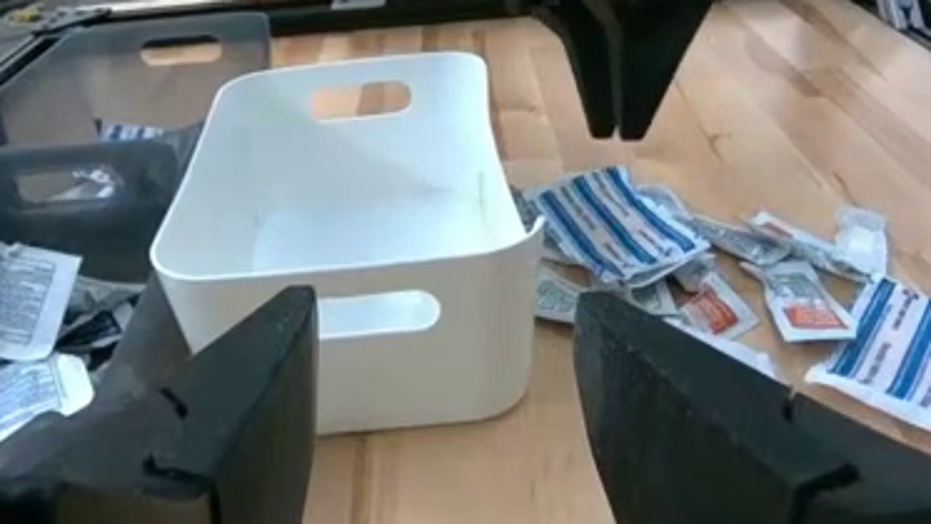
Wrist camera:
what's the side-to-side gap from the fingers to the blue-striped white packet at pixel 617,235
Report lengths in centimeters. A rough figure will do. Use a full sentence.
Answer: Laterally, the blue-striped white packet at pixel 617,235 lies away from the gripper tips by 10 centimeters right.
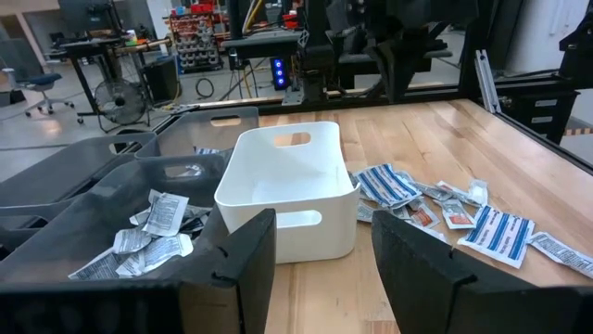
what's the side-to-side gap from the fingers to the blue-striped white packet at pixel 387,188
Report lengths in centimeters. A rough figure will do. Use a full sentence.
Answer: Laterally, the blue-striped white packet at pixel 387,188 lies away from the gripper tips by 10 centimeters right.
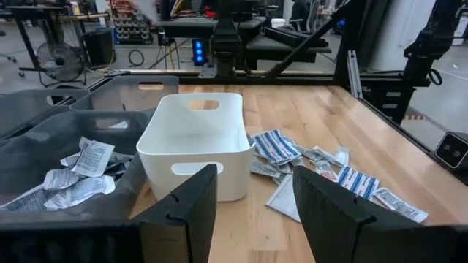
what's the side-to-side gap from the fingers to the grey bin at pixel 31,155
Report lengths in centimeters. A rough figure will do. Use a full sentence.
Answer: Laterally, the grey bin at pixel 31,155 lies away from the gripper tips by 28 centimeters left.
